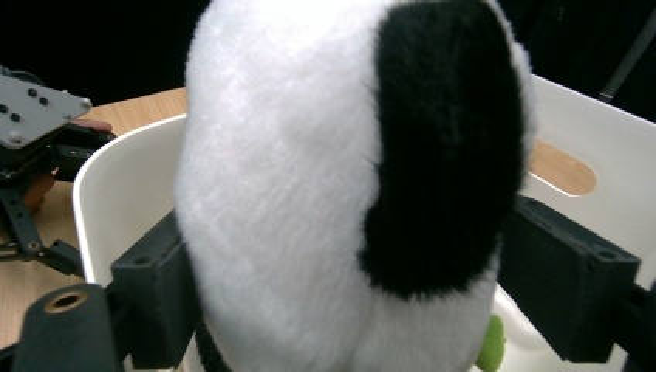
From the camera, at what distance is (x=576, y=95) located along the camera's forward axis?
204 millimetres

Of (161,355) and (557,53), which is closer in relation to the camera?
(161,355)

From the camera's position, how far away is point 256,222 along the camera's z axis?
0.064m

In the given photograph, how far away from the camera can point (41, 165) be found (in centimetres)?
24.4

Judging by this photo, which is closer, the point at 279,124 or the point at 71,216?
the point at 279,124

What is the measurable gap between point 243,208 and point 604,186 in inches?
9.20

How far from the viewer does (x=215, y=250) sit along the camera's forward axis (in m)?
0.074

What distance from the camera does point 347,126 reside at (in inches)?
2.41

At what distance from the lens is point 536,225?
0.237 feet

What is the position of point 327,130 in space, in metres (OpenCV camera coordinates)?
(0.000, -0.010, 0.063)

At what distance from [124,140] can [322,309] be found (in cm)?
12.6

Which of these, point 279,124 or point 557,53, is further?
point 557,53

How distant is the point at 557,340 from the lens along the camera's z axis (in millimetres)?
67

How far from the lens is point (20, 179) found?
0.230 meters

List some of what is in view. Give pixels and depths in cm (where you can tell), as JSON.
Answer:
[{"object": "bin wall", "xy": [127, 189], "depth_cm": 15.2}, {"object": "panda", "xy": [294, 192]}]

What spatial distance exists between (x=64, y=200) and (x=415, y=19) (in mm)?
361

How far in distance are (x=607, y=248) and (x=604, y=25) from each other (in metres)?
2.152

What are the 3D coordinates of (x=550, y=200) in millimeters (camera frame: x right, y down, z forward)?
(156, 11, 234)
